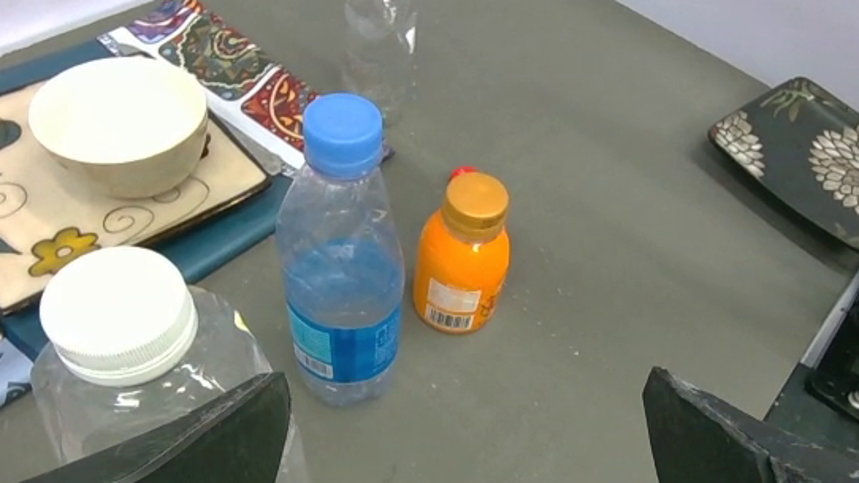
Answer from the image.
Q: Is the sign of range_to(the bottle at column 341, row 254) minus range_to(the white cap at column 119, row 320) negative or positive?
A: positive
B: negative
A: A
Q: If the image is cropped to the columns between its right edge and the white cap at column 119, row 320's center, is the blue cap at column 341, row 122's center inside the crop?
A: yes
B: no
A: A
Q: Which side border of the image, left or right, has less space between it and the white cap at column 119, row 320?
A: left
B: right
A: A
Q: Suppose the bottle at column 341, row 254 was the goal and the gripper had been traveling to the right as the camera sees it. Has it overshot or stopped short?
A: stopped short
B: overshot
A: B
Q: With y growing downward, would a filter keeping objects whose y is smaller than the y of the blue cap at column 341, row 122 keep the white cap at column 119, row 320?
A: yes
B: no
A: B
